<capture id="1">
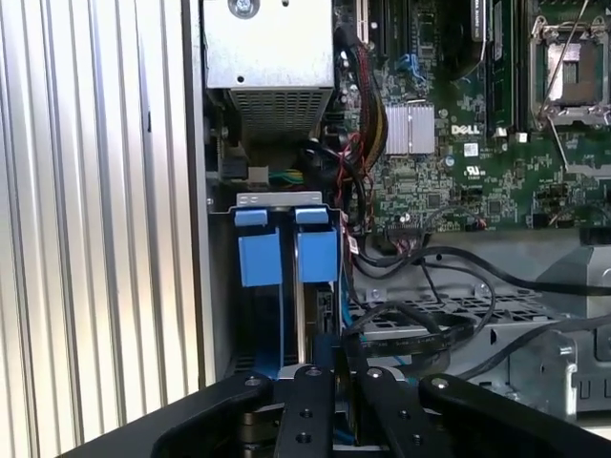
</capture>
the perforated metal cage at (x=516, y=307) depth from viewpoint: 30.6 centimeters.
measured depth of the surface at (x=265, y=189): 24.5 centimeters.
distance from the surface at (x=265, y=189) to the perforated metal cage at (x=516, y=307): 22.5 centimeters.
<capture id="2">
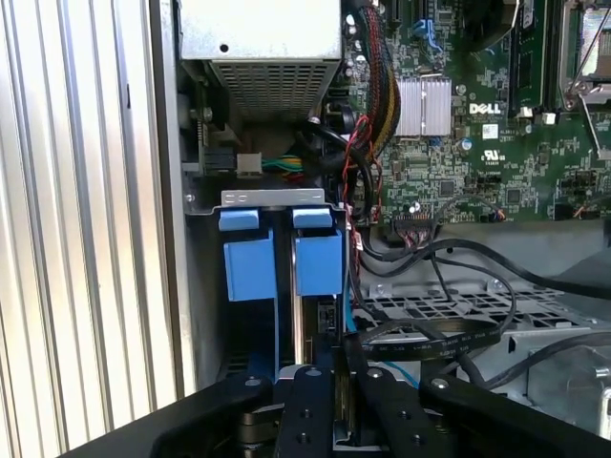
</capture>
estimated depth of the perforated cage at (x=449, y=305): 29.5 centimeters.
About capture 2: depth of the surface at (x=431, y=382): 10.0 centimeters.
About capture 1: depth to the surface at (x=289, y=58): 18.3 centimeters.
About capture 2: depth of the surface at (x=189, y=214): 15.3 centimeters.
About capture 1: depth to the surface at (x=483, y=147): 34.3 centimeters.
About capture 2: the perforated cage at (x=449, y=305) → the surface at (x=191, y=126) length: 23.2 centimeters.
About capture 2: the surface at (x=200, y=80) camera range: 16.8 centimeters.
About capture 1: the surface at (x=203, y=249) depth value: 18.1 centimeters.
